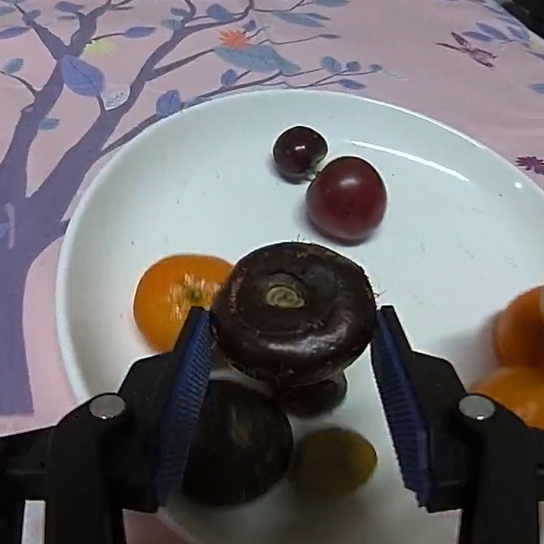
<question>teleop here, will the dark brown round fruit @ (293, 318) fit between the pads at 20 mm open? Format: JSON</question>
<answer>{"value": false}</answer>
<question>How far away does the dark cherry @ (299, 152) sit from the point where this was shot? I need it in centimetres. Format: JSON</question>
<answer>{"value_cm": 24.0}</answer>
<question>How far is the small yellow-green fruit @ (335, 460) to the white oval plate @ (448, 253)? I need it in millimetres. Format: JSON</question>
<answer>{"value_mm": 138}</answer>
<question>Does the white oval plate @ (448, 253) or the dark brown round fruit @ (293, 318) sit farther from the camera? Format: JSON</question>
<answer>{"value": "white oval plate"}</answer>
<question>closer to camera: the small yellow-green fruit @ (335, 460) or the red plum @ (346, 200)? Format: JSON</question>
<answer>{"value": "small yellow-green fruit"}</answer>
